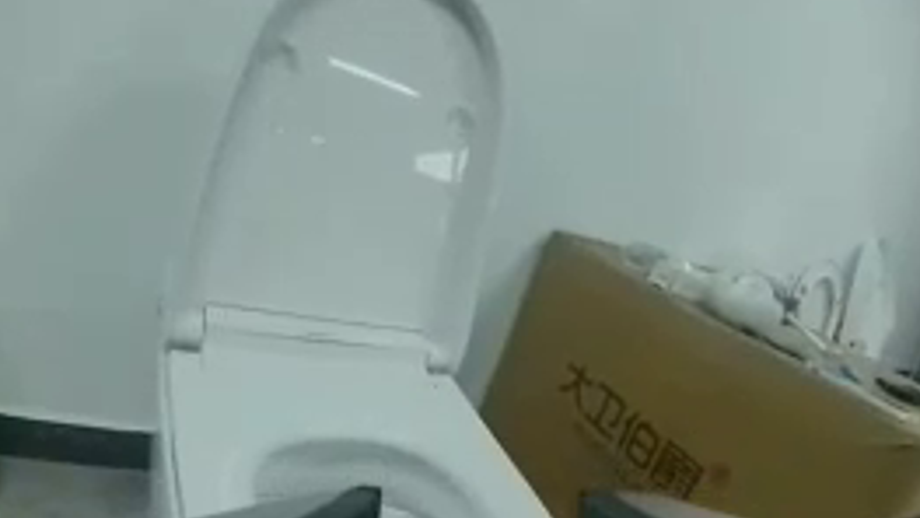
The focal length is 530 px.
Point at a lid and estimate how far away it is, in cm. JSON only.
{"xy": [351, 173], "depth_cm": 66.0}
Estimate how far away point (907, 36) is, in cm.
170.3
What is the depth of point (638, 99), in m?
1.137
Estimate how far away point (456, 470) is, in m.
0.551
